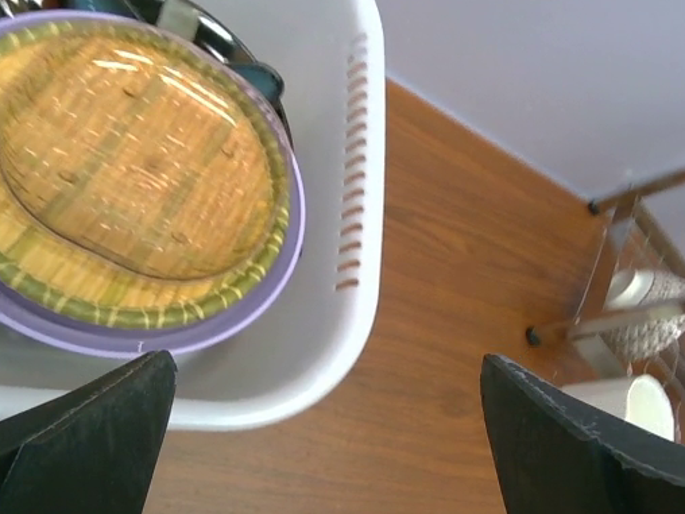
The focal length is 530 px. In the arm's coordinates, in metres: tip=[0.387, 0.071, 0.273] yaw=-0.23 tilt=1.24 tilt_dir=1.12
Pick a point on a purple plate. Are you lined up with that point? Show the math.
Purple plate: pixel (64, 332)
Where the gripper would land if lowered straight down: (197, 398)
Error right in the image ≈ -0.058 m
Error up in the image ≈ 0.029 m
Image right, in the arm's axes = (cos(yaw), sin(yaw)) = (cos(-0.23), sin(-0.23)) = (0.974, -0.228)
Image up, in the arm's axes = (-sin(yaw), cos(yaw)) = (0.228, 0.974)
Move = error right * image right + error up * image up = -0.058 * (0.974, -0.228) + 0.029 * (0.228, 0.974) = (-0.050, 0.041) m
New position = tip + move = (0.387, 0.071) + (-0.050, 0.041) = (0.337, 0.112) m
Length of the move = sqrt((-0.050)^2 + 0.041^2) = 0.065 m
Lined up (within 0.02 m)? 0.065 >= 0.02, so no
